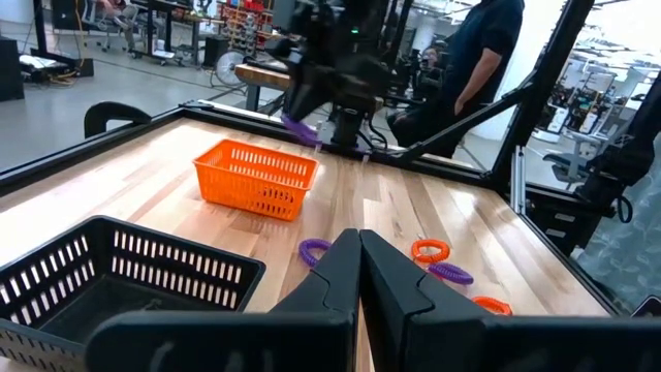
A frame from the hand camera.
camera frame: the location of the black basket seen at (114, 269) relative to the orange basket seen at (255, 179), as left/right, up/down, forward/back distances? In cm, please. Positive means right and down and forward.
(-9.7, 8.3, -12.5)
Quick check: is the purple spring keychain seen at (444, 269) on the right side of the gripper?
Yes
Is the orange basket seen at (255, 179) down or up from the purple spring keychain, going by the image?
up
